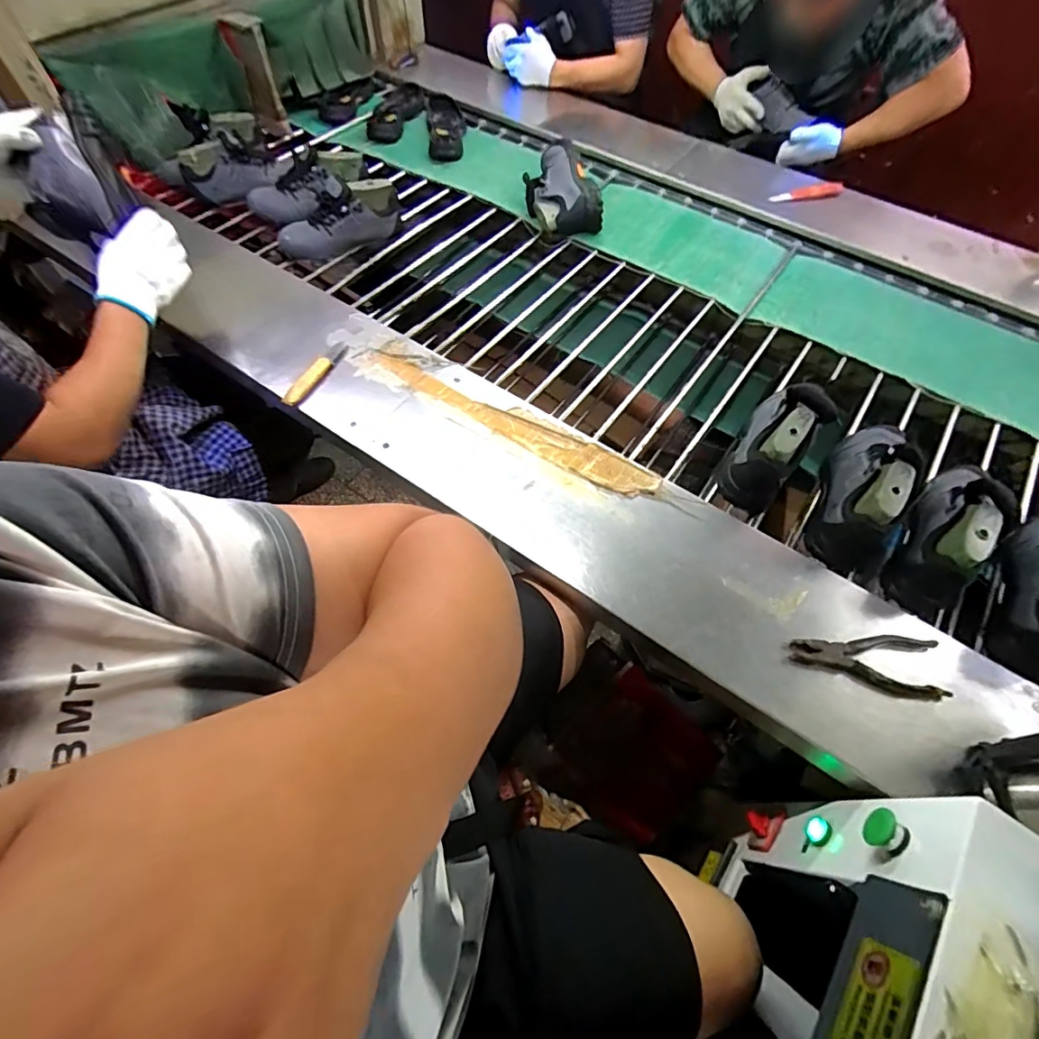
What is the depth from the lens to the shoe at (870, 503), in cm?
78.1
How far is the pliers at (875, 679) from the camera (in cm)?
64.2
